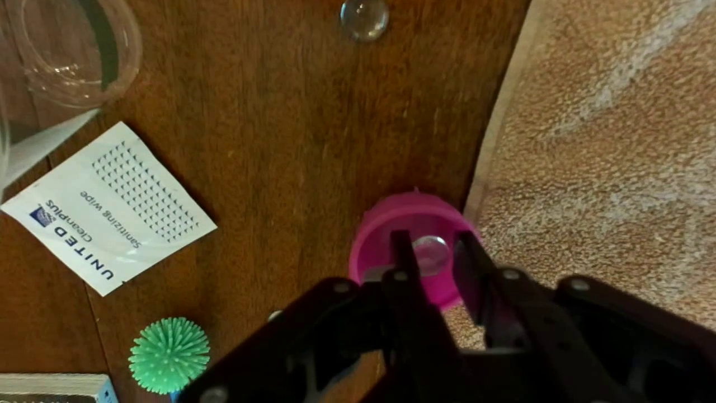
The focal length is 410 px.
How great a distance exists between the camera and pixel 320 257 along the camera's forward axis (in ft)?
0.715

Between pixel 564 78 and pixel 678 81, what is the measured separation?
4.9cm

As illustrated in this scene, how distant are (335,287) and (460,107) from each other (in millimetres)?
107

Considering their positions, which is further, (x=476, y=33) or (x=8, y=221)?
(x=8, y=221)

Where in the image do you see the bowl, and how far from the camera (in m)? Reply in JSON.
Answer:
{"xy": [414, 209], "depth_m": 0.171}

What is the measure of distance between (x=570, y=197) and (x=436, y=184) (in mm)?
65

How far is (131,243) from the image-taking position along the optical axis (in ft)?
0.688

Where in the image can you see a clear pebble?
(431, 256)

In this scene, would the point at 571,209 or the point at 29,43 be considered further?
the point at 571,209

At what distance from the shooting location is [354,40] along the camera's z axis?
17.0 centimetres

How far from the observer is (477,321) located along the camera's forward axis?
142 millimetres

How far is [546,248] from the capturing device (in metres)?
0.214

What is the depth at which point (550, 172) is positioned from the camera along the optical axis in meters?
0.192

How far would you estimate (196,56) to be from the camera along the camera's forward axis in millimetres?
173

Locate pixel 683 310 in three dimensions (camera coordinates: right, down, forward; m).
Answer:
(0.184, 0.061, 0.235)

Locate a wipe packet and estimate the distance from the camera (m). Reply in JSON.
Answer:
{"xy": [111, 209], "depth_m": 0.201}

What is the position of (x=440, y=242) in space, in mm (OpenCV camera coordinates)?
(35, 16, 178)

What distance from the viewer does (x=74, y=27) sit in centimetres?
16.5

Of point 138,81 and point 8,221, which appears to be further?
point 8,221

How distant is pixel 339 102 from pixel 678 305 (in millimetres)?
221

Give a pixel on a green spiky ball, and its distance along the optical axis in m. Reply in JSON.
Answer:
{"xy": [169, 355], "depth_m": 0.213}
